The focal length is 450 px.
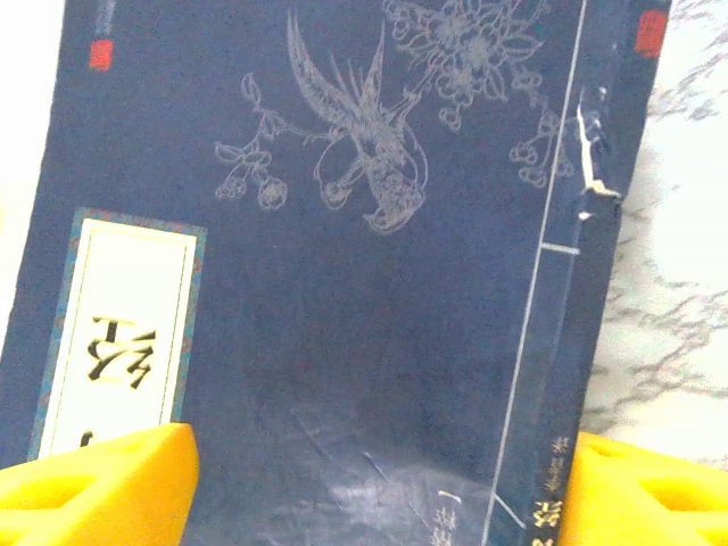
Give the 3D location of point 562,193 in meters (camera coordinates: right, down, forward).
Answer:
(0.035, -0.015, 0.078)

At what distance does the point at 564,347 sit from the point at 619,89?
44 millimetres

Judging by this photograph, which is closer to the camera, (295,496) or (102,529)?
(102,529)

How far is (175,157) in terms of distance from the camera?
0.105 m

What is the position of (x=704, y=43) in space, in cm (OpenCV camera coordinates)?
(7.1, -4.8, 9.3)

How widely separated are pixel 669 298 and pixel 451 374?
5.2cm

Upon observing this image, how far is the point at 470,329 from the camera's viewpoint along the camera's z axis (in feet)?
0.295

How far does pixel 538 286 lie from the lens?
81 millimetres

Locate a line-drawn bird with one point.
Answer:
(390, 182)

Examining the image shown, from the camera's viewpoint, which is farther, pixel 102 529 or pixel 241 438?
pixel 241 438

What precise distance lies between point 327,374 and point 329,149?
5.0cm

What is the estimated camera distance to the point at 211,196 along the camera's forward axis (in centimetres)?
10.4

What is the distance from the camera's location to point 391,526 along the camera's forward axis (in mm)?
96

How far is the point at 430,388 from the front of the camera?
9.3cm

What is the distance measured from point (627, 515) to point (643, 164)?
0.248 ft

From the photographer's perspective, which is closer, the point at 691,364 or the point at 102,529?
the point at 102,529

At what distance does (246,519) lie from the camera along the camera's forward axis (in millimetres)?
105

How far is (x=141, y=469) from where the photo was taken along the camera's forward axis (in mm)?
72
